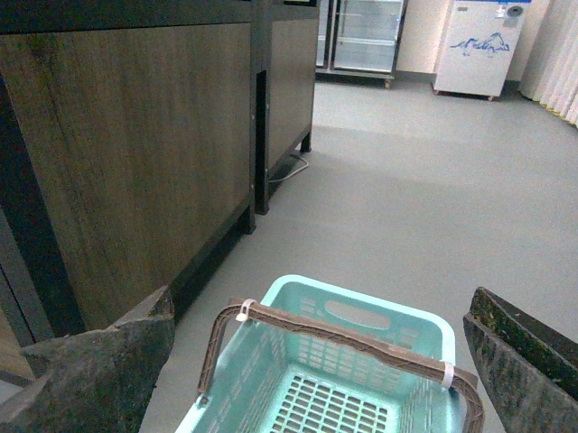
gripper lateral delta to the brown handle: right: 9.1 cm
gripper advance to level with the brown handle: 14.7 cm
